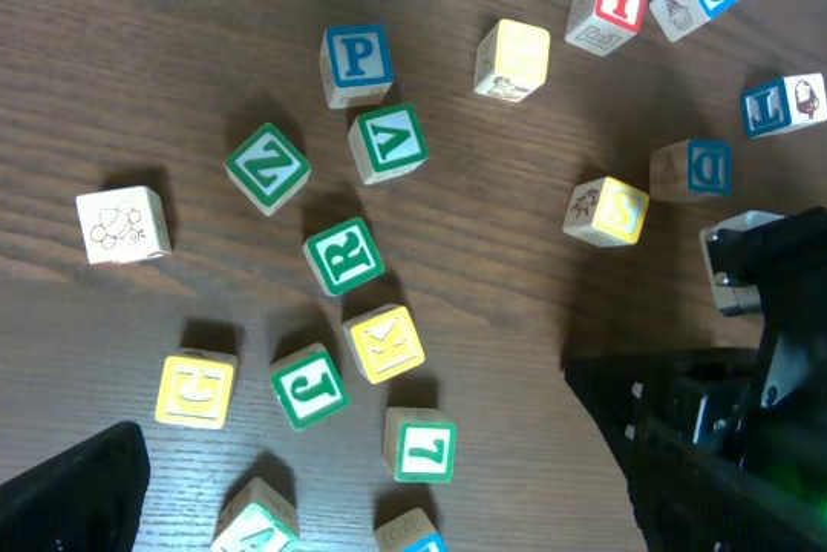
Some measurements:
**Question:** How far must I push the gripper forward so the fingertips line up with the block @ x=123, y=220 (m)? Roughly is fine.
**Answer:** approx. 0.14 m

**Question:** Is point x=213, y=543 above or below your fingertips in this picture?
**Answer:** below

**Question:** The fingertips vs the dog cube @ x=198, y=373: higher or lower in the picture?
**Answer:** lower

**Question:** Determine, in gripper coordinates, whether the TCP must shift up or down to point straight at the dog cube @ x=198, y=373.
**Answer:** down

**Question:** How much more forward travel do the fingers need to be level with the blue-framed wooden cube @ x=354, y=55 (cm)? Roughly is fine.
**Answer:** approx. 19 cm

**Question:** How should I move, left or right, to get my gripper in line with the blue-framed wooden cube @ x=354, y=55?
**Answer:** left

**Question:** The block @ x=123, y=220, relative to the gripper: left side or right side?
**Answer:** left

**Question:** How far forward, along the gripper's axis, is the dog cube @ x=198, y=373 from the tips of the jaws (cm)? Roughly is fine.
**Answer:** approx. 11 cm

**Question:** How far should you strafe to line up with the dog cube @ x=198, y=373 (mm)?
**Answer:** left 83 mm

